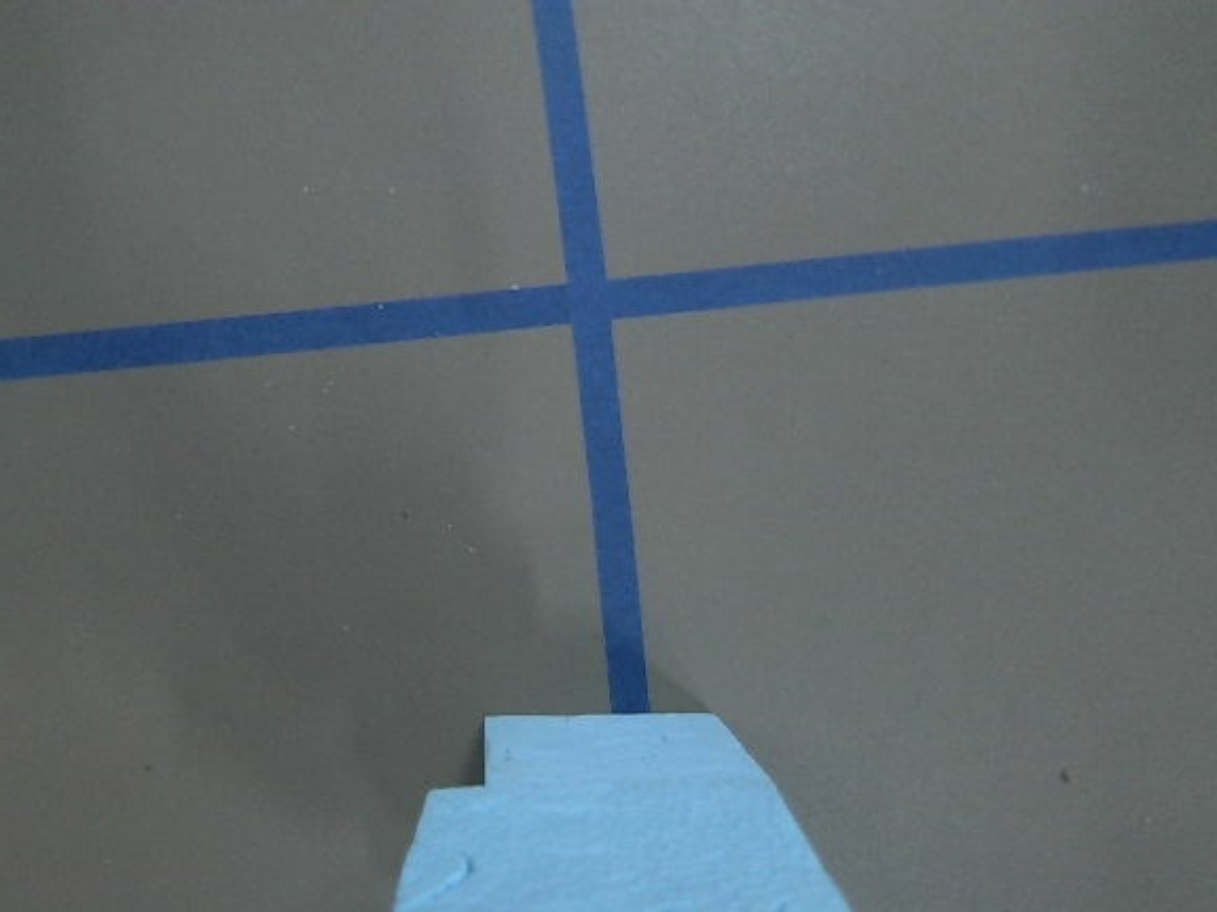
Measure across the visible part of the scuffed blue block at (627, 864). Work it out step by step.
Physical size ~ 6.2 cm
Endpoints: (405, 864), (820, 864)
Apparent size = 820 - 405 = 415 px
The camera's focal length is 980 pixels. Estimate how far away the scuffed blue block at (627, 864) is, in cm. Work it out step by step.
Distance = focal length * physical size / apparent size = 980 * 6.2 / 415 = 14.6 cm
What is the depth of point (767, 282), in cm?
24.8
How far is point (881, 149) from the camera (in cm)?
24.9
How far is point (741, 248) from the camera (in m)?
0.248
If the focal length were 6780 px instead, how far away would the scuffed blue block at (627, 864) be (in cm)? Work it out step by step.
Distance = focal length * physical size / apparent size = 6780 * 6.2 / 415 = 101.3 cm
